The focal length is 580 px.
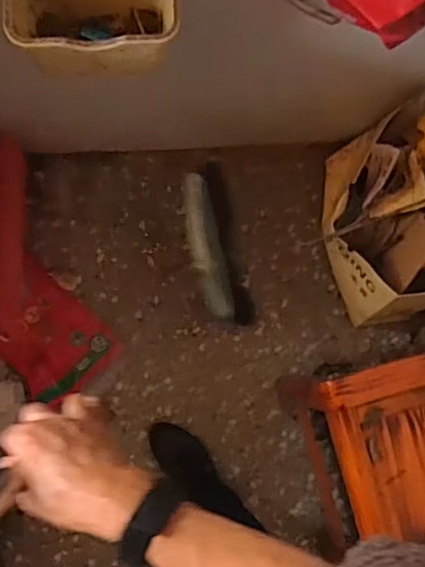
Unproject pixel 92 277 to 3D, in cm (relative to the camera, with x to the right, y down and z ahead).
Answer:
(-26.3, -1.2, 126.5)

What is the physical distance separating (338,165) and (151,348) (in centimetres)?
57.2

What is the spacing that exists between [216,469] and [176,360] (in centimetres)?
24.5

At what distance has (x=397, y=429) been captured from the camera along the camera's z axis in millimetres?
906

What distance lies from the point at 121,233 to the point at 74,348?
27.1 centimetres

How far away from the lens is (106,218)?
1283 millimetres

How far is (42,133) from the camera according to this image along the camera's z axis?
1263 millimetres

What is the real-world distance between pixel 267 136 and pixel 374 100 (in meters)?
0.24

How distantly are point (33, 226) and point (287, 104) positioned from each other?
0.62 m

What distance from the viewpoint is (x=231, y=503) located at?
1130 mm

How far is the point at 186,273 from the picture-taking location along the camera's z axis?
4.185ft

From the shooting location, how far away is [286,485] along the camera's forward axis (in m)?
1.23

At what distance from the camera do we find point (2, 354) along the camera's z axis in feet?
3.88

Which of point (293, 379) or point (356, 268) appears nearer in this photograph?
point (356, 268)

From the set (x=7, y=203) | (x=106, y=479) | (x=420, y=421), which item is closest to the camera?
(x=106, y=479)

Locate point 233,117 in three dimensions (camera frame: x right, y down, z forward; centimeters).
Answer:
(4.7, -37.6, 136.0)

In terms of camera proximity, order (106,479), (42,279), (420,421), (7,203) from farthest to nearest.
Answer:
(42,279)
(7,203)
(420,421)
(106,479)

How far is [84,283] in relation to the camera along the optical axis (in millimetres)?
1258

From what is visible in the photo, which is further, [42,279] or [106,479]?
[42,279]

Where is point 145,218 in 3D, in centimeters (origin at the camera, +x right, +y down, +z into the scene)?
(-14.7, -14.1, 128.7)

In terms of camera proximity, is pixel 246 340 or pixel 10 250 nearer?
pixel 10 250

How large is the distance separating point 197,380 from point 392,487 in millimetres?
486

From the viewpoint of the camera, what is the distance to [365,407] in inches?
35.50
